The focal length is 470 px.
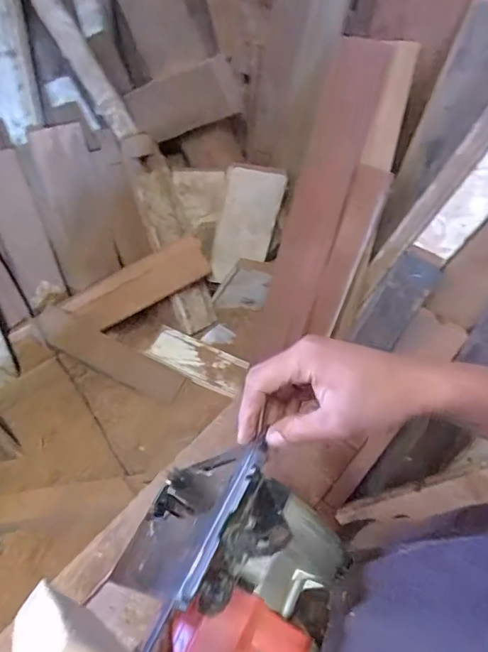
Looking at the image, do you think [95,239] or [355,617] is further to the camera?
[95,239]

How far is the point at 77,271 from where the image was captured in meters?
1.505

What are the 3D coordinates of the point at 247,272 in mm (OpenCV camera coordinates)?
(12, -169, 1467)

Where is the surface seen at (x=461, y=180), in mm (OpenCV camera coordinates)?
(453, -303, 971)

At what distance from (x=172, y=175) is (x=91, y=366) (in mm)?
633

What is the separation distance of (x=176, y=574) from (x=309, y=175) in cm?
116.7

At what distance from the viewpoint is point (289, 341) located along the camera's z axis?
1.635 meters

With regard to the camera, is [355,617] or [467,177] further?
[467,177]

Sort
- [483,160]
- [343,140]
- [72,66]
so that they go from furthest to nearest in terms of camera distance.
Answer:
[72,66]
[343,140]
[483,160]

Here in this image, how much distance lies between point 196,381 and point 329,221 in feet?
2.043

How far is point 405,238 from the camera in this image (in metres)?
1.110

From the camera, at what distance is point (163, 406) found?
4.686ft

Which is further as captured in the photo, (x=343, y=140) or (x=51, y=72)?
(x=51, y=72)

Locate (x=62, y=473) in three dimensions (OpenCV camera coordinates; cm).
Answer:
(-49.2, 39.8, 125.9)

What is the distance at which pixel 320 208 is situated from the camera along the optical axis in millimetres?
1359

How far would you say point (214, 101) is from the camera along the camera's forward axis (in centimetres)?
138.6

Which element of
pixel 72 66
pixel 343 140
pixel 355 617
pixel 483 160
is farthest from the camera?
pixel 72 66

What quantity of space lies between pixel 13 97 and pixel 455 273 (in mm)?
1229

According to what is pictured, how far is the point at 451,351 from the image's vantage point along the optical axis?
1092 millimetres

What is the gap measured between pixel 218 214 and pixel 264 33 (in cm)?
50.3

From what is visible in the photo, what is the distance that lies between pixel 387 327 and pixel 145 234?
2.550 feet

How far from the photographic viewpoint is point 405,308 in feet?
3.574

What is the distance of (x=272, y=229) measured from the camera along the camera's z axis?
4.459 ft
